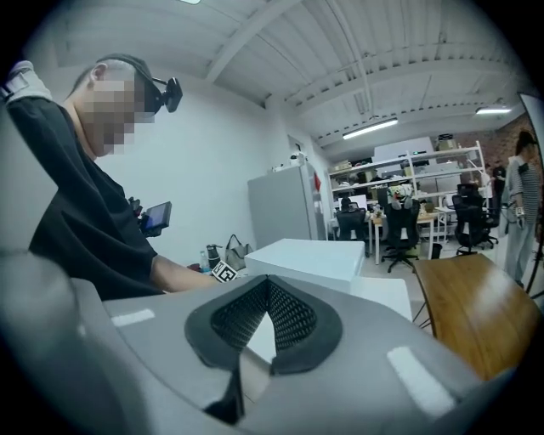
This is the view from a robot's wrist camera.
Could you figure out which of the point at x=288, y=253 and the white box at x=307, y=258 is farther away? Reply in plain English.
I think the point at x=288, y=253.
Could you figure out which of the point at x=162, y=244 and the point at x=280, y=124 is farther away? Reply in plain English.
I think the point at x=280, y=124.
Could you figure out which of the point at x=252, y=110 and the point at x=343, y=189 is farther away? Reply in plain English.
I think the point at x=343, y=189.
